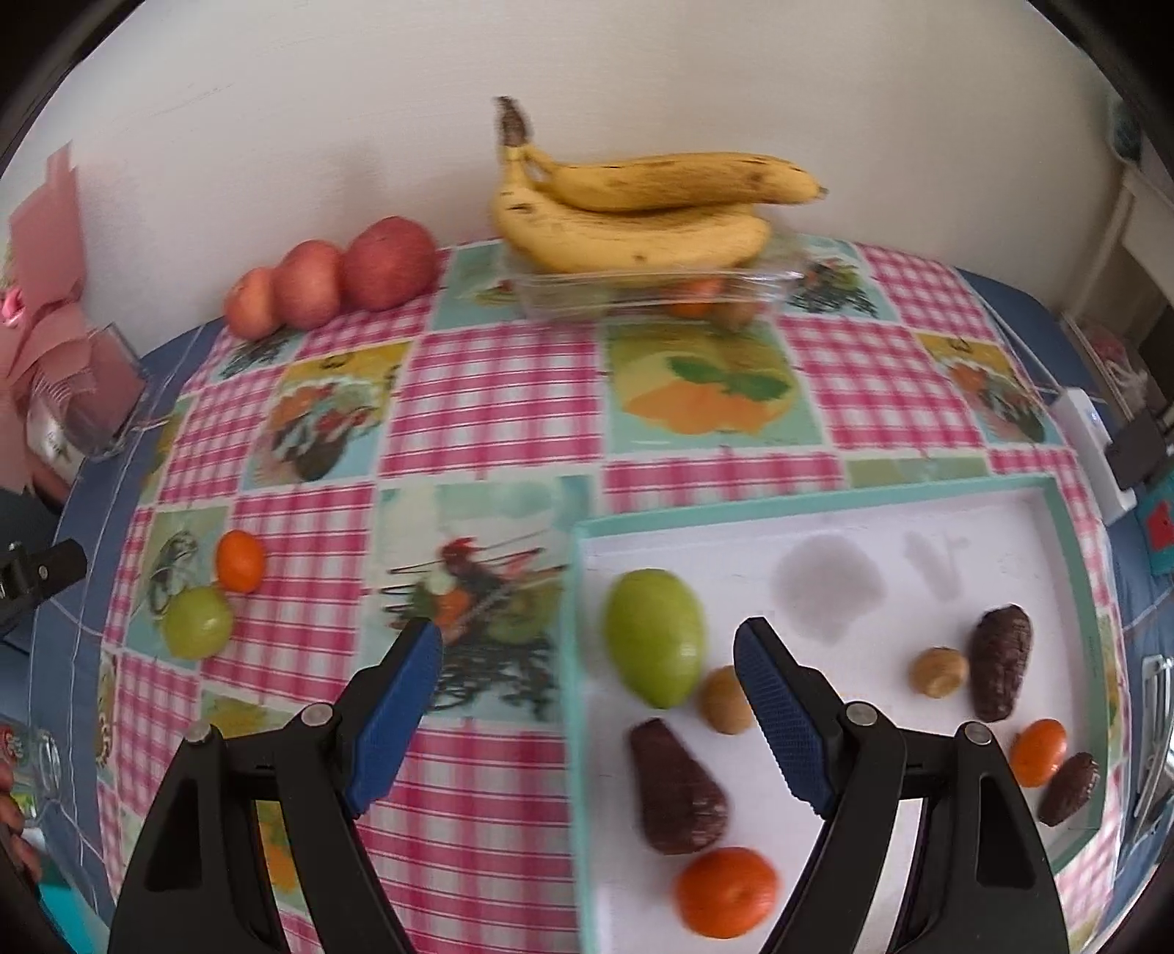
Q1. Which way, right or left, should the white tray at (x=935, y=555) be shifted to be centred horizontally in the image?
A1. Left

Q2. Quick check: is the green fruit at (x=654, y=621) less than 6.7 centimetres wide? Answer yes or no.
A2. Yes

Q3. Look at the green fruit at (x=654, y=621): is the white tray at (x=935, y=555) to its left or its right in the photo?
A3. Right

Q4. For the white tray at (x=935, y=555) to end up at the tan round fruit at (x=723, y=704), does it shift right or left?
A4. Left

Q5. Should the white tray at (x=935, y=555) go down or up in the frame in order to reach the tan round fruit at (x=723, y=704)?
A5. Down

